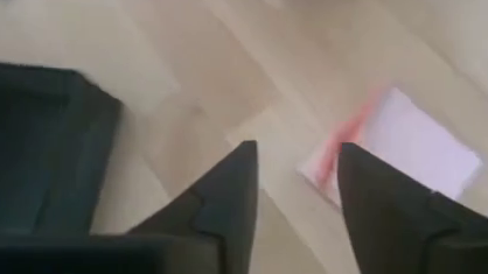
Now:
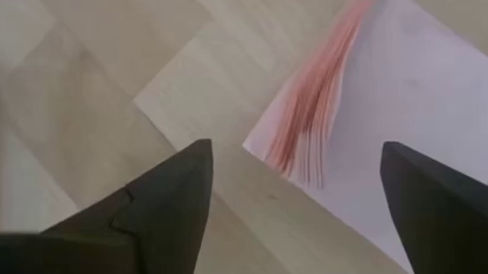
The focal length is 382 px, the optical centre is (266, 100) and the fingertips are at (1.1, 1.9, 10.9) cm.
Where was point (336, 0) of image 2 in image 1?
[361, 93]
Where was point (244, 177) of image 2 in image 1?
[296, 193]
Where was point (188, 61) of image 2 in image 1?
[265, 119]
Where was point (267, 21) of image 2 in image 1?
[318, 102]
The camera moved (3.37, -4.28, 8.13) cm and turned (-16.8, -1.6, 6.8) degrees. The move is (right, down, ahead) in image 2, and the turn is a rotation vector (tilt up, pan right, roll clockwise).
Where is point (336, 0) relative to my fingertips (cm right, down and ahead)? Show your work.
Same point in image 1: (361, 93)
Lens distortion: small
With the camera's turn undone = (361, 93) rotated by (16.8, 1.6, -6.8) degrees = (369, -36)
Shift in y = -36 − 0 = -36 px
Pixels from centre = -36 − 100 = -136 px
Depth = (focal length × move down − pixels from centre × move ahead) / shift = (382 × (-4.28) − (-136) × 8.13) / (-36) = (-1634.96 − (-1105.68)) / (-36) = -529.28 / (-36) = 14.7 cm
Right of the camera = (x − centre x) × depth / focal length = (336 − 266) × 14.7 / 382 = 2.7 cm
Down from the camera = (y − centre y) × depth / focal length = (0 − 100) × 14.7 / 382 = -3.8 cm
Offset = (right, down, depth) − fingertips = (2.7, -3.8, 14.7) − (1.1, 1.9, 10.9) = (1.6, -5.7, 3.8) cm
Between the fingers? no
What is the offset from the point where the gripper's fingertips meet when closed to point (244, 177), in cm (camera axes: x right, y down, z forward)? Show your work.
Same point in image 1: (296, 193)
Lens distortion: small
With the camera's turn undone = (296, 193) rotated by (16.8, 1.6, -6.8) degrees = (310, 75)
Shift in y = 75 − 177 = -102 px
Pixels from centre = 75 − 100 = -25 px
Depth = (focal length × move down − pixels from centre × move ahead) / shift = (382 × (-4.28) − (-25) × 8.13) / (-102) = (-1634.96 − (-203.25)) / (-102) = -1431.71 / (-102) = 14.0 cm
Right of the camera = (x − centre x) × depth / focal length = (244 − 266) × 14.0 / 382 = -0.8 cm
Down from the camera = (y − centre y) × depth / focal length = (177 − 100) × 14.0 / 382 = 2.8 cm
Offset = (right, down, depth) − fingertips = (-0.8, 2.8, 14.0) − (1.1, 1.9, 10.9) = (-1.9, 0.9, 3.1) cm
Between the fingers? no
